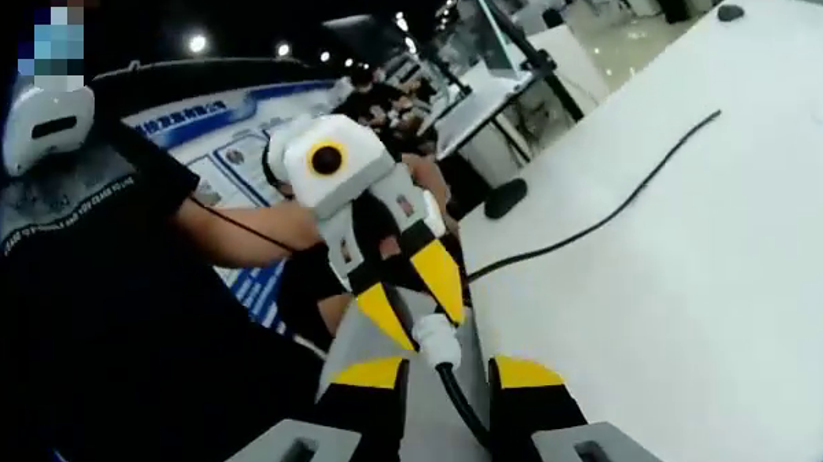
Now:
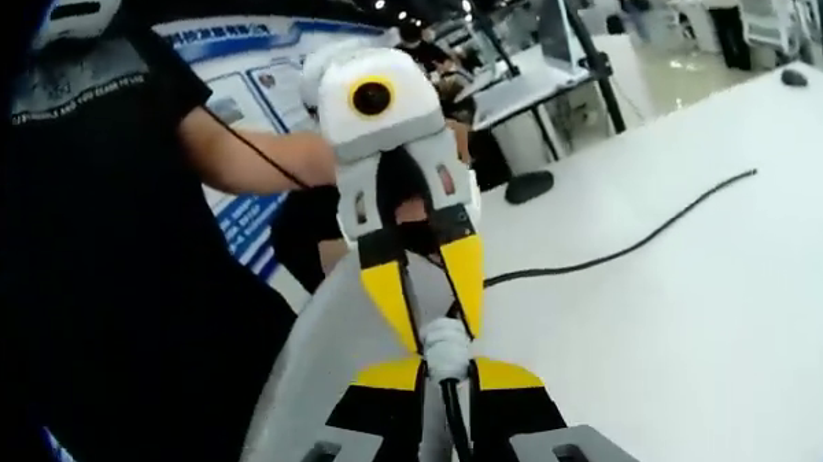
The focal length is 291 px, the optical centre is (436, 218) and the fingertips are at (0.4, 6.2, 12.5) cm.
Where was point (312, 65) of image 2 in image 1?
[273, 143]
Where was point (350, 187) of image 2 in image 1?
[334, 237]
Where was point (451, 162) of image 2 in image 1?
[408, 190]
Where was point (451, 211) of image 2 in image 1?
[414, 228]
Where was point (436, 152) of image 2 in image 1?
[394, 186]
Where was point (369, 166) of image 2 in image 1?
[344, 215]
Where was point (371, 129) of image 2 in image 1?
[335, 185]
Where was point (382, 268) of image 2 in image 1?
[370, 291]
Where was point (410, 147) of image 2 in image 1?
[372, 189]
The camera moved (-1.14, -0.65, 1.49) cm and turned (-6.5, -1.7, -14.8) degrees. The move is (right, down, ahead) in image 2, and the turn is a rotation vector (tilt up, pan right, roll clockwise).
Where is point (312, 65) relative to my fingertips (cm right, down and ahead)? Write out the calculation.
Match in image 1: (273, 143)
Lens distortion: too large to triangulate
Estimated depth ≈ 15.6 cm
Right of the camera ≈ -8.0 cm
Down from the camera ≈ -9.9 cm
Offset = (right, down, depth) − fingertips = (-8.0, -9.9, 15.6) − (0.4, 6.2, 12.5) = (-8.4, -16.1, 3.1) cm
If I closed now, would that point be between the fingertips? no
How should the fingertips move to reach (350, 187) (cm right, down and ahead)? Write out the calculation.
Match in image 1: (334, 237)
Lens distortion: small
With the camera's turn undone = (334, 237) rotated by (6.5, 1.7, 14.8) degrees = (346, 179)
Parallax in y = 179 − 187 = -8 px, too small to triangulate
Estimated depth ≈ 17.7 cm
Right of the camera ≈ -5.4 cm
Down from the camera ≈ -2.0 cm
Offset = (right, down, depth) − fingertips = (-5.4, -2.0, 17.7) − (0.4, 6.2, 12.5) = (-5.8, -8.2, 5.2) cm
If I closed now, would that point be between the fingertips? no
